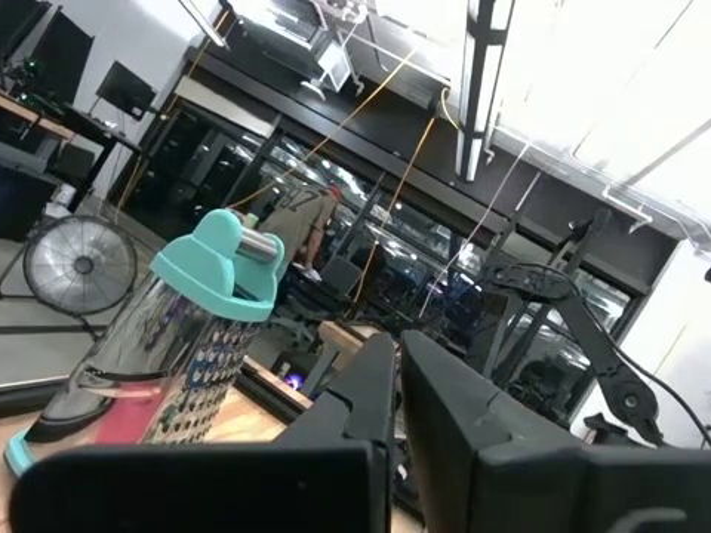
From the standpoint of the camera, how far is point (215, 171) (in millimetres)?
5029

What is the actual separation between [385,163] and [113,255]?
3040mm

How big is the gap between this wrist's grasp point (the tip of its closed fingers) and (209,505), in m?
0.08

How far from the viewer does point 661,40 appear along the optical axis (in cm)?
290.0

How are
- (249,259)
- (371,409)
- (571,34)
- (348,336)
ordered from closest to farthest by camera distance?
1. (371,409)
2. (249,259)
3. (348,336)
4. (571,34)

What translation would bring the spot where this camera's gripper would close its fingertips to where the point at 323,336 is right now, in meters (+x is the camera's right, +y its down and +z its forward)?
(-0.157, 0.304, 2.107)

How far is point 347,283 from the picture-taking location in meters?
4.89

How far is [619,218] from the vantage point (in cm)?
481.8

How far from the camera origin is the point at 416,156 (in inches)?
199.87

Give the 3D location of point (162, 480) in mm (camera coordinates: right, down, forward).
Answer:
(-14, 16, 35)

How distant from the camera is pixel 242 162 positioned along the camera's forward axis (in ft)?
16.57

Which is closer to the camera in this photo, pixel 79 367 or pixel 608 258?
pixel 79 367

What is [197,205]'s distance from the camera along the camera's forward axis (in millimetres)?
4980

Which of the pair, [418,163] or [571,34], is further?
[418,163]

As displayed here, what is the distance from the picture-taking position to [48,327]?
2584 mm

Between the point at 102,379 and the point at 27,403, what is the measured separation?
0.14 metres

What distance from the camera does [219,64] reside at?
5225 mm

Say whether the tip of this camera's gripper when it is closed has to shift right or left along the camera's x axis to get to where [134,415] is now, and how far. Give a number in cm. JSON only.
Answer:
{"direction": "left", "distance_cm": 17.6}

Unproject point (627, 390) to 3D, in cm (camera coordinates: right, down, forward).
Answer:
(35.8, 16.3, 62.3)

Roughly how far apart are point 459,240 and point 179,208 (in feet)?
9.53

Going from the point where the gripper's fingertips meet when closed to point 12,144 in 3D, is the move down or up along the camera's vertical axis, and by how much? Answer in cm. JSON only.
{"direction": "up", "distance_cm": 87.1}

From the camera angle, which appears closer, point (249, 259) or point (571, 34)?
point (249, 259)

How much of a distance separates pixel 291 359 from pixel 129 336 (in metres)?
2.63

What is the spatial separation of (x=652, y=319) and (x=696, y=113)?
2.10 metres

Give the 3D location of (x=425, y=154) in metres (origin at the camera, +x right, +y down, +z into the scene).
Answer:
(0.744, -1.179, 5.076)

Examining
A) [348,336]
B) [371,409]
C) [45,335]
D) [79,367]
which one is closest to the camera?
[371,409]

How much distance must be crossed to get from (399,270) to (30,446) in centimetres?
456.5
